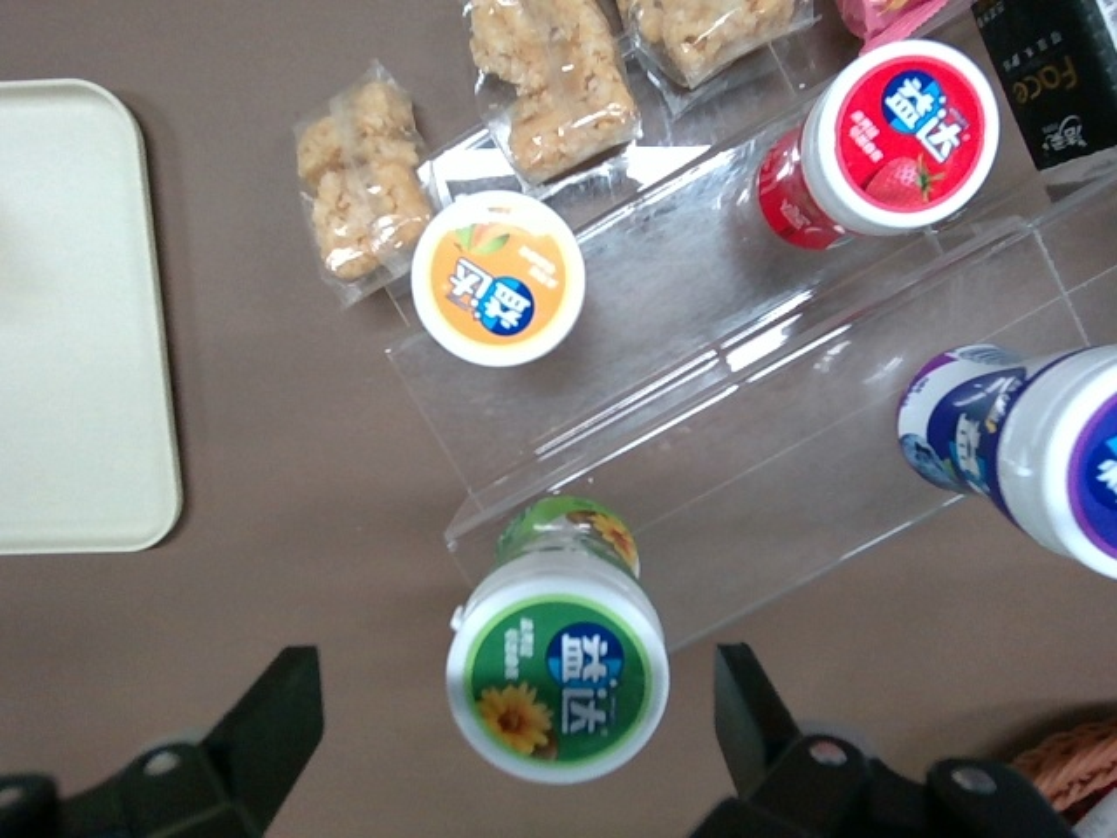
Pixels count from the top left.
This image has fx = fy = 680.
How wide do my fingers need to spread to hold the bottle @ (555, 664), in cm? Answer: approx. 5.0cm
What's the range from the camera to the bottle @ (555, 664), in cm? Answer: approx. 16.1cm
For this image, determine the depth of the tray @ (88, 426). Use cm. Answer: approx. 39.6cm
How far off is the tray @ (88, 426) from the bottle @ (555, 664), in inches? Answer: approx. 14.6in
